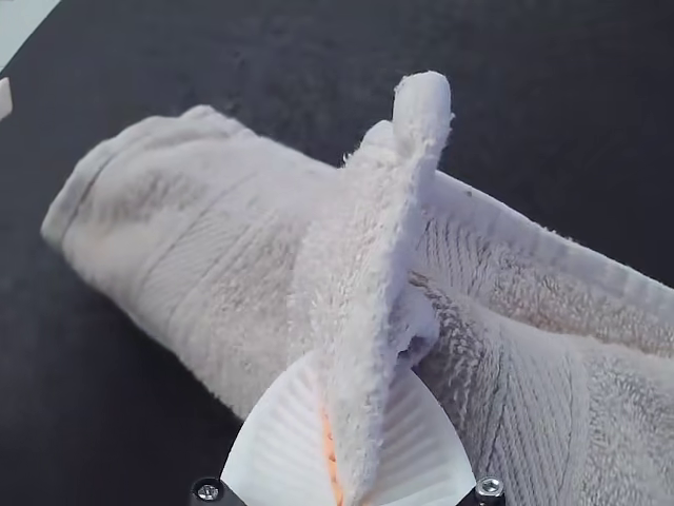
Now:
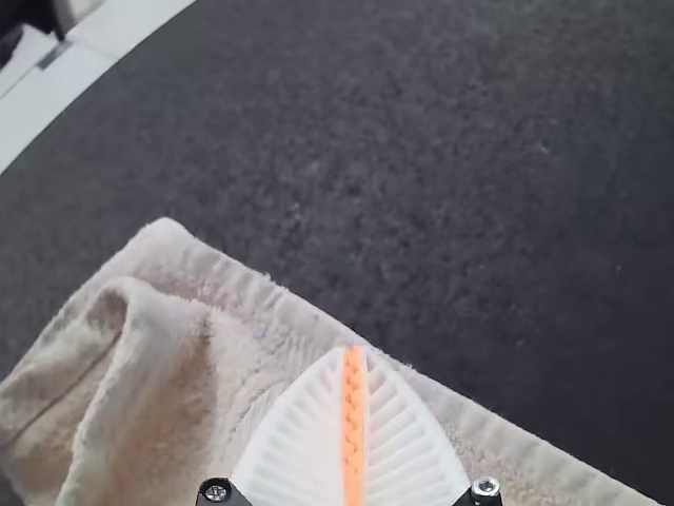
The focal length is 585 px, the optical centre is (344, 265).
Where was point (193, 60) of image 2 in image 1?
out of view
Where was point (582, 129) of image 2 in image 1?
out of view
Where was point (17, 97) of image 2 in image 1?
out of view
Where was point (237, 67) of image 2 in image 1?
out of view
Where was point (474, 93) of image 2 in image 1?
out of view
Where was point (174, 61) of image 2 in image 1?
out of view
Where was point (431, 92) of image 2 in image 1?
out of view
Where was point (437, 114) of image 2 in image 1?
out of view
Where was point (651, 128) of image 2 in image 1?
out of view
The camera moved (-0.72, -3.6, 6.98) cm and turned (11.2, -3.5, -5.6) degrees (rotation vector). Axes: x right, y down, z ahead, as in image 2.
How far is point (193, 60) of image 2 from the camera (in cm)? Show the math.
Match in image 1: out of view, so can't triangulate
Depth by eye ≈ 34.2 cm
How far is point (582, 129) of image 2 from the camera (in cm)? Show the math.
Match in image 1: out of view, so can't triangulate
Depth by eye ≈ 21.0 cm
